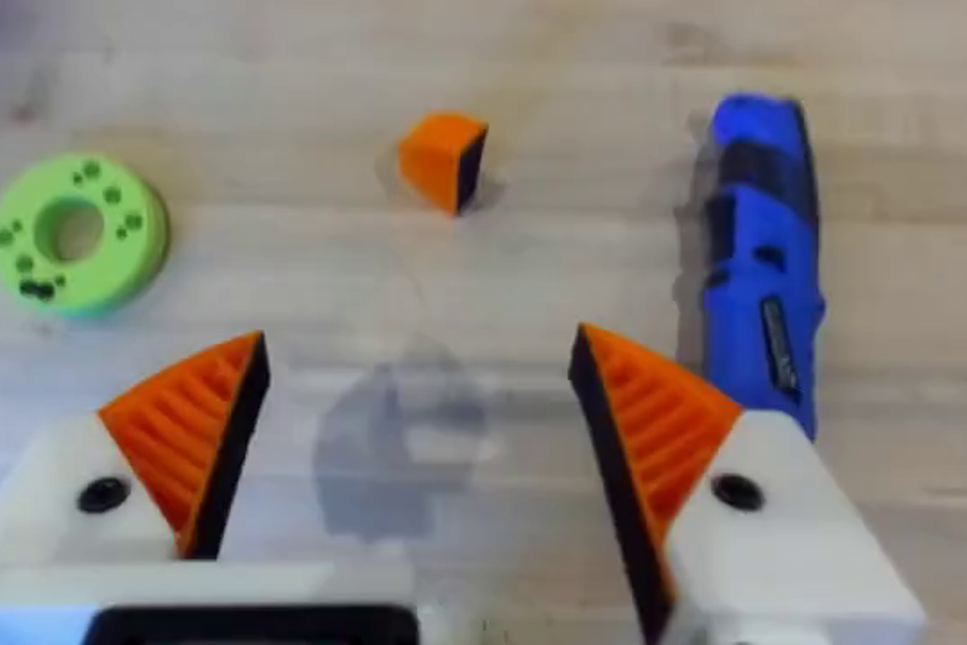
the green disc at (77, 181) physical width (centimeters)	9.1
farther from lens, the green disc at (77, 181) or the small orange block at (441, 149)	green disc
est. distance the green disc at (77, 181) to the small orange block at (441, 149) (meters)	0.204
